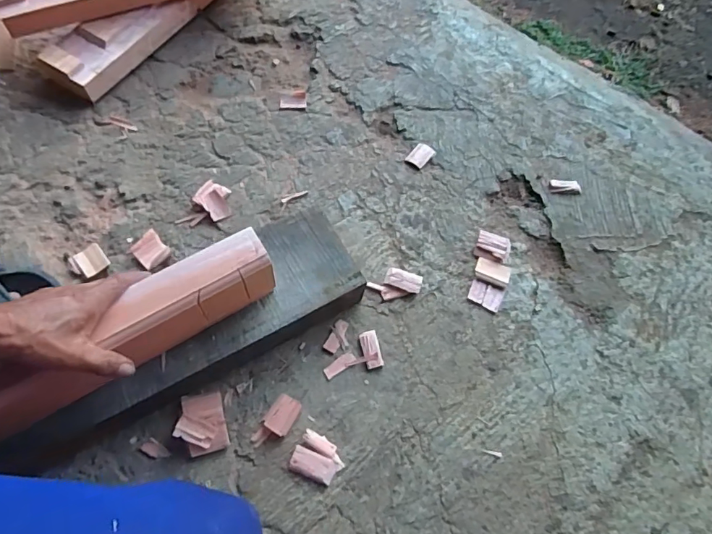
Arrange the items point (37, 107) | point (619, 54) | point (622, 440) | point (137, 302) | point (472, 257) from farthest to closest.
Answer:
point (619, 54), point (37, 107), point (472, 257), point (622, 440), point (137, 302)

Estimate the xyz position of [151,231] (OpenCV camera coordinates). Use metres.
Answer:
(-0.315, -0.054, 0.757)

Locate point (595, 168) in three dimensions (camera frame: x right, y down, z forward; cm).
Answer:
(42.5, -17.4, 87.2)

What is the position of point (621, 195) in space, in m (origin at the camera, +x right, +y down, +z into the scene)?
(0.461, -0.123, 0.851)

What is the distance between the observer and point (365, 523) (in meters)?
0.600

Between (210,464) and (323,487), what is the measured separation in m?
0.146

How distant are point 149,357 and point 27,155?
1.524ft

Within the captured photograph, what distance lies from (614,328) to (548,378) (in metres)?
0.136

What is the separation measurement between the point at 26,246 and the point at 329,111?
545 millimetres

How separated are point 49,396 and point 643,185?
3.076 feet

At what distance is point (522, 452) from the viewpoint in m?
0.648

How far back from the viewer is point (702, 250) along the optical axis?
80.7 cm

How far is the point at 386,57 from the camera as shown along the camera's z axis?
3.164 ft

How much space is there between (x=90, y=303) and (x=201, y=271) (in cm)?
11.4

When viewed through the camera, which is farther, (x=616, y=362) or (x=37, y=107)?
(x=37, y=107)

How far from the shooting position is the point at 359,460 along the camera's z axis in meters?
0.633

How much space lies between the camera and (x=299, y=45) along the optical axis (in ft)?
3.246

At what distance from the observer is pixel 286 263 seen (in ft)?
2.258

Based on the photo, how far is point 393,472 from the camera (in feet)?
2.063

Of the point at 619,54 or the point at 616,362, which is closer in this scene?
the point at 616,362

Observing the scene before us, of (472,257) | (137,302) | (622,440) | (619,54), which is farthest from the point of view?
(619,54)

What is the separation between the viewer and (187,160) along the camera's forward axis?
83.3 cm

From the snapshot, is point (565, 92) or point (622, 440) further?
point (565, 92)
